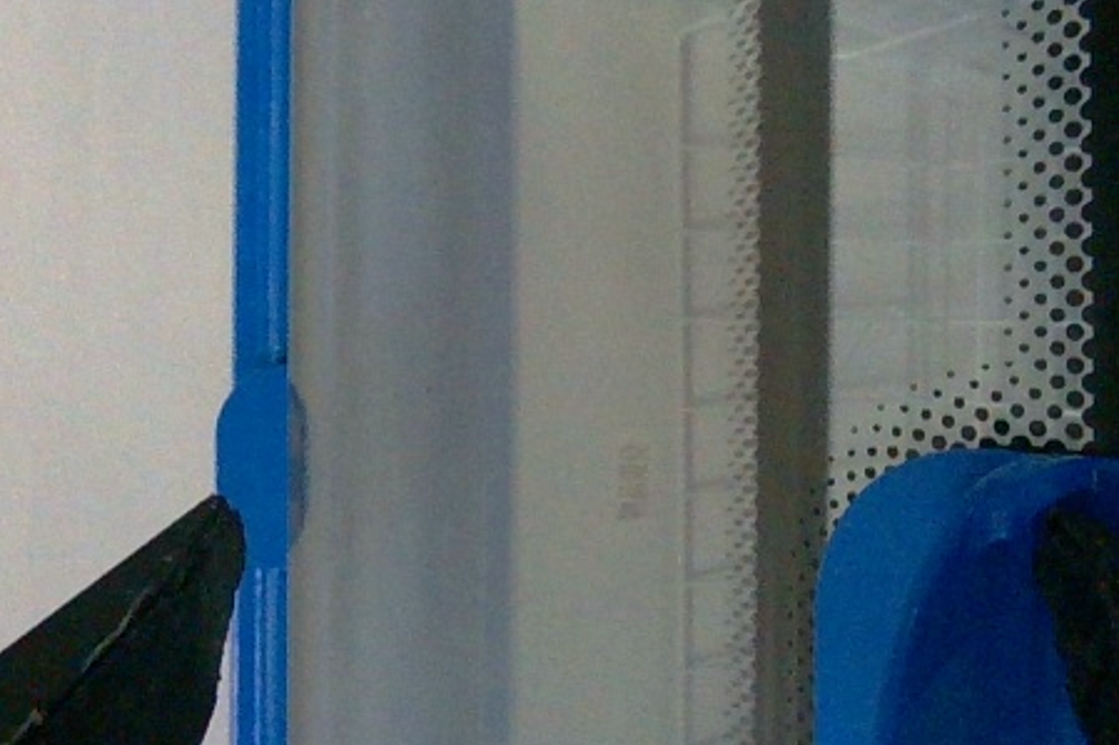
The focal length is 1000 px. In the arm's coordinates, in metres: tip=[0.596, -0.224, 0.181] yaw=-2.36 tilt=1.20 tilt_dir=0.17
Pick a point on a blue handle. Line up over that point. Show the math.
Blue handle: pixel (958, 691)
Where the gripper would land: (814, 530)
Error right in the picture ≈ 0.018 m
Error up in the picture ≈ -0.013 m
Picture right, in the arm's axes = (cos(yaw), sin(yaw)) = (cos(-2.36), sin(-2.36)) = (-0.710, -0.704)
Picture up, in the arm's axes = (-sin(yaw), cos(yaw)) = (0.704, -0.710)
Move = error right * picture right + error up * picture up = 0.018 * (-0.710, -0.704) + (-0.013) * (0.704, -0.710) = (-0.022, -0.003) m
Target = tip + move = (0.596, -0.224) + (-0.022, -0.003) = (0.574, -0.227) m
Distance to move = sqrt((-0.022)^2 + (-0.003)^2) = 0.022 m
Lined up to begin with (within 0.02 m)? 0.022 >= 0.02, so no
